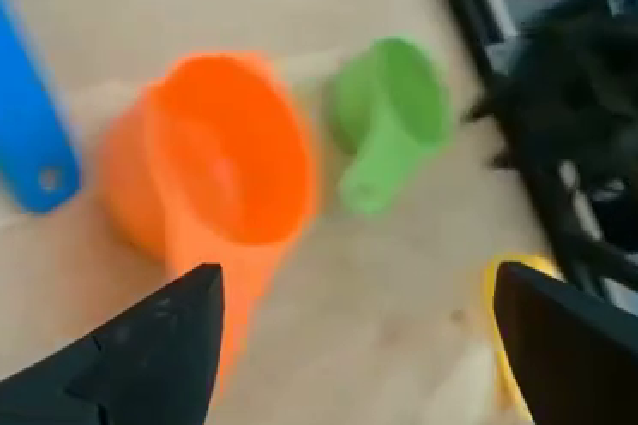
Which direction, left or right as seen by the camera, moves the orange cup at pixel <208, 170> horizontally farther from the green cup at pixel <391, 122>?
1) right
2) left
2) left
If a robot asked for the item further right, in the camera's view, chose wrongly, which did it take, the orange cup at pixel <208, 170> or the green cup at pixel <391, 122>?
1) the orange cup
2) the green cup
1) the orange cup
